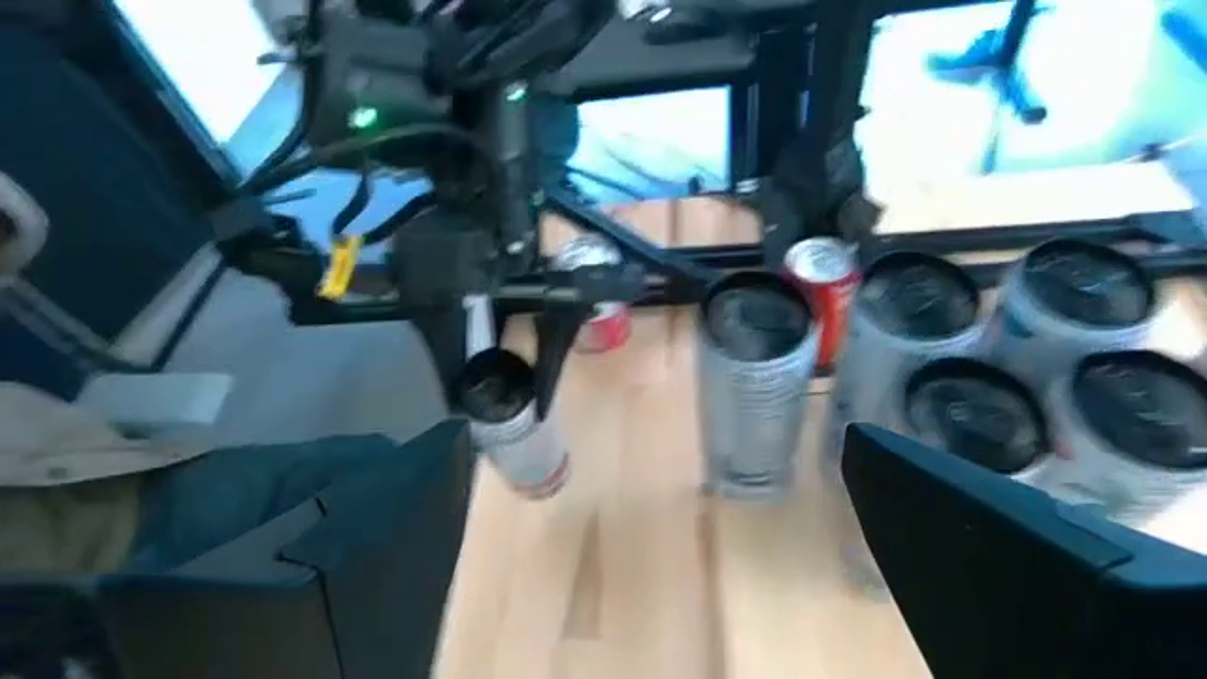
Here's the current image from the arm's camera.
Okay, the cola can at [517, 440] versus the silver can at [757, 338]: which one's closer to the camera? the silver can
